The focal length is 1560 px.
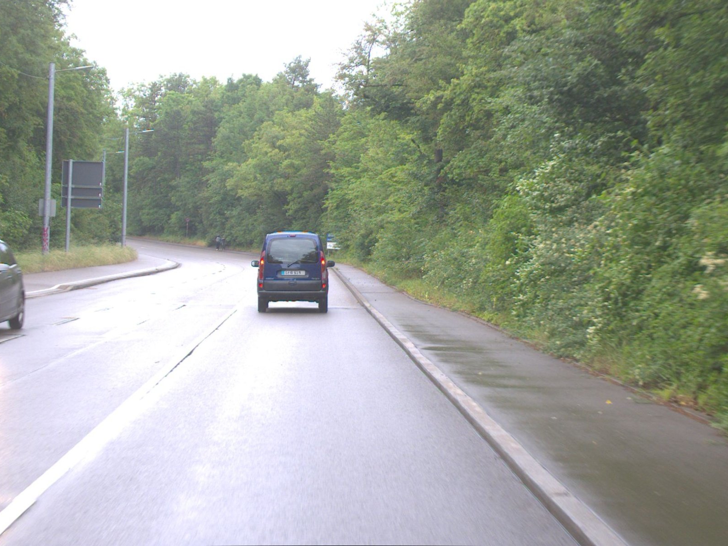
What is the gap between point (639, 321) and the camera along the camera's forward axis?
16.8 metres

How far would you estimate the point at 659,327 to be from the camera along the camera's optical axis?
1697 centimetres

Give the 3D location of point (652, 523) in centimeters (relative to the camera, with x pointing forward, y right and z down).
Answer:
(809, 149, 128)

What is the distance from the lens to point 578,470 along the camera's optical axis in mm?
9837

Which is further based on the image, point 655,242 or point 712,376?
point 655,242

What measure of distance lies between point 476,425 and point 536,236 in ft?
42.3

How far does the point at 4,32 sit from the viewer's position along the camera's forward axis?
217 feet

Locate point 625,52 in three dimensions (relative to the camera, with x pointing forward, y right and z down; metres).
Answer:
(21.95, 3.67, -3.08)

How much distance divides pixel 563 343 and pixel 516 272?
5.92m

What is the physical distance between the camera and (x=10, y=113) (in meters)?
70.7

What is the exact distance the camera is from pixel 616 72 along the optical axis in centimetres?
2103

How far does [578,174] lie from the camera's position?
991 inches

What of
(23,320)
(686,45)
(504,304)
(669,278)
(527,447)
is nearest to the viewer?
(527,447)

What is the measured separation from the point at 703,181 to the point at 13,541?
1033cm

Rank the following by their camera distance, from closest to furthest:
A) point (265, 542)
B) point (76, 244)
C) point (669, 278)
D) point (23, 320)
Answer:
1. point (265, 542)
2. point (669, 278)
3. point (23, 320)
4. point (76, 244)

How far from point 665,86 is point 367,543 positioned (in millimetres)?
14138

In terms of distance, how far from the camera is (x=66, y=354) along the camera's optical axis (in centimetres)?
2015

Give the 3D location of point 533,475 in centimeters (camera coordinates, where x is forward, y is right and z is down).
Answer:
(999, 108, 129)

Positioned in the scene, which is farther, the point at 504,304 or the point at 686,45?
the point at 504,304

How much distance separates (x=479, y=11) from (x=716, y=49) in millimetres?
27499

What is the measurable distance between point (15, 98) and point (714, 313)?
56.9 meters

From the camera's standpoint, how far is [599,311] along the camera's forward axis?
18895 millimetres

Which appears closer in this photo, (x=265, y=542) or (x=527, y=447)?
(x=265, y=542)
